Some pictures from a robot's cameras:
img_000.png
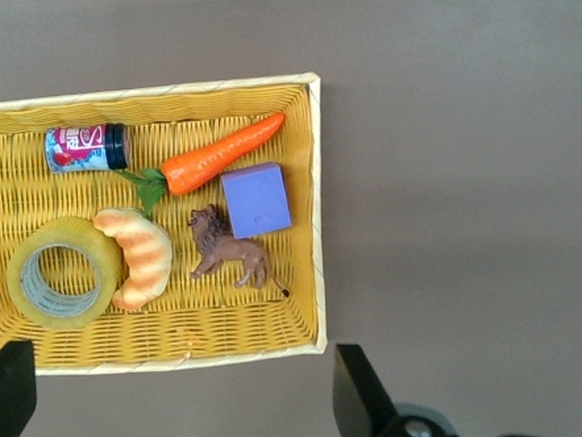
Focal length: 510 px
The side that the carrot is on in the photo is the left.
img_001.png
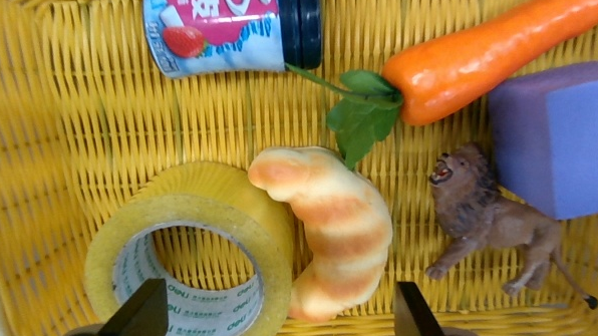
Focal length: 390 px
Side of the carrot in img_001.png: right.
